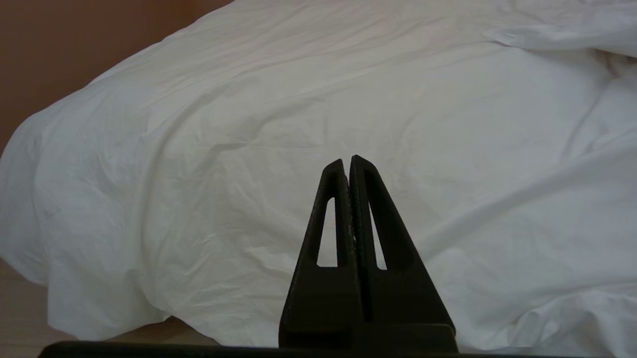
Input: Say the depth of point x=193, y=78. (Unit: cm) Round it. Just the number.
Output: 55
Input: How far away does point x=104, y=54 sit from the point where this was shot, in cm? Round it. Just the number.
Output: 164
Input: I need to know which of point x=519, y=248 and point x=109, y=206 is farther from the camera.
Output: point x=109, y=206
Input: Tell me how far it is between point x=235, y=256 and point x=104, y=54. (Unit: cm) Round it. Just the number.
Output: 167
Input: Next: point x=235, y=256 or point x=55, y=57, which is closer to the camera?
Output: point x=235, y=256
Input: Measure the straight-line distance from point x=55, y=57 to point x=109, y=206. (Unit: cm) Round it. Just the number.
Output: 133
